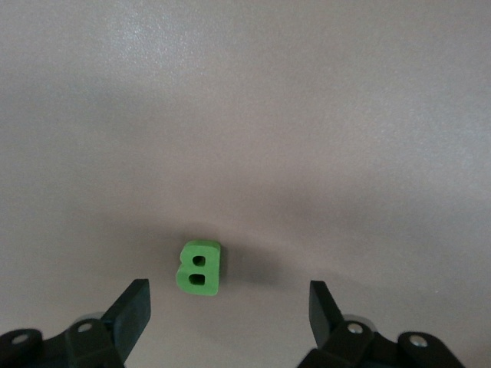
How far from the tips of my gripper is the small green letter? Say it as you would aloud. One inch
